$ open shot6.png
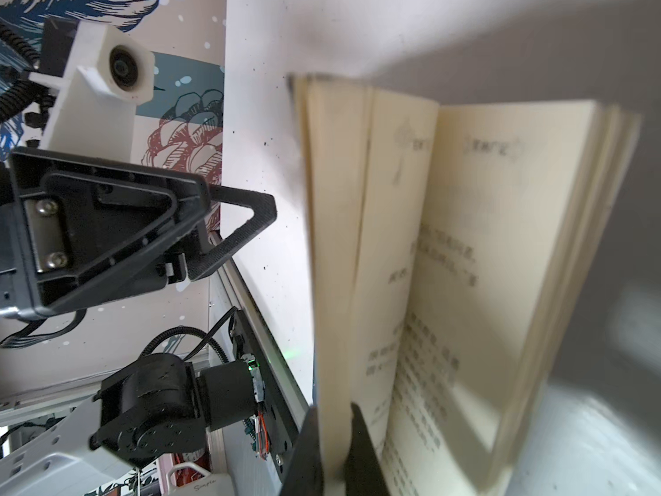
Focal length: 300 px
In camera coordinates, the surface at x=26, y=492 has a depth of 24.6 cm.
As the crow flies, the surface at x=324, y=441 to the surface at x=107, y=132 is 20.4 cm.
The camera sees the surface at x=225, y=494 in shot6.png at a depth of 52.7 cm.
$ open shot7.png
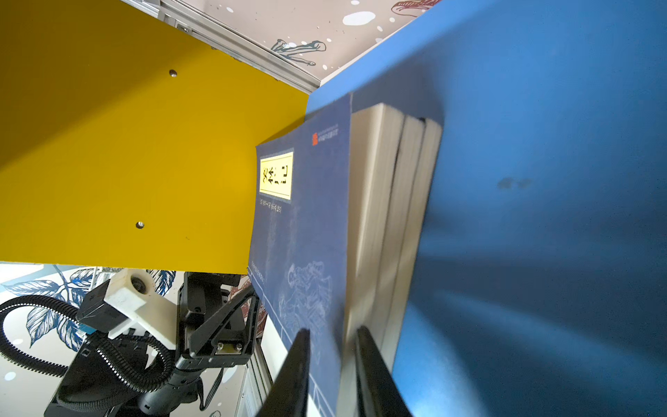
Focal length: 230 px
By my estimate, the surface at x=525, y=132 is 8.2 cm from the camera.
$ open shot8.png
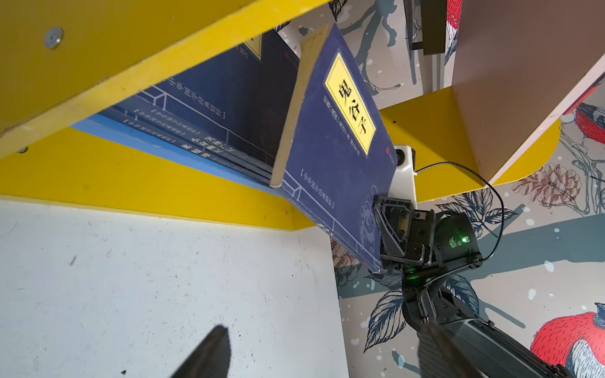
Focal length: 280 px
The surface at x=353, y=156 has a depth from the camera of 24.1 cm.
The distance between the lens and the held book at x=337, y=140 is 21.7 cm.
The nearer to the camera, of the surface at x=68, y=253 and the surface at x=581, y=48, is the surface at x=581, y=48.
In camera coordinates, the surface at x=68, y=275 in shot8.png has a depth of 25.1 cm.
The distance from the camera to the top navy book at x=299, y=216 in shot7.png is 13.4 cm.
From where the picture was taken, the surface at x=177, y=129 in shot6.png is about 48.9 cm away.
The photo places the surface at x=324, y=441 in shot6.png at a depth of 7.1 cm.
